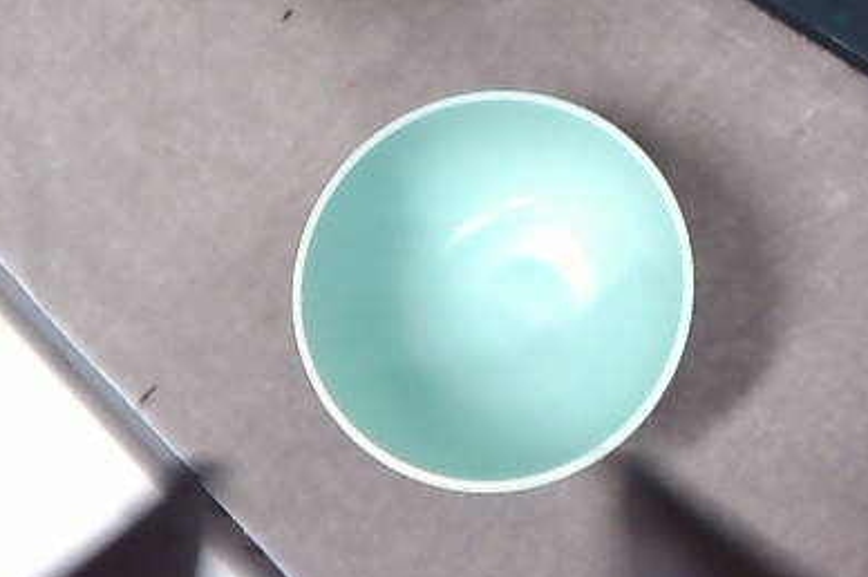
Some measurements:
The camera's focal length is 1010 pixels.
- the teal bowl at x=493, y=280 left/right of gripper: right
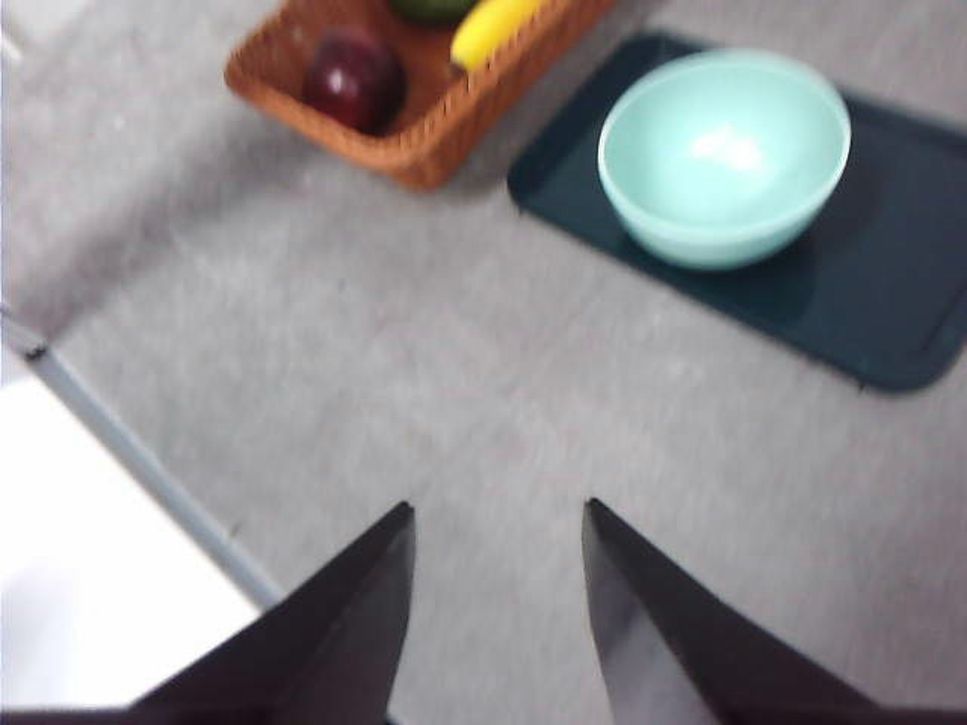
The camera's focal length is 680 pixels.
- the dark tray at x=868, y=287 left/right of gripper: right
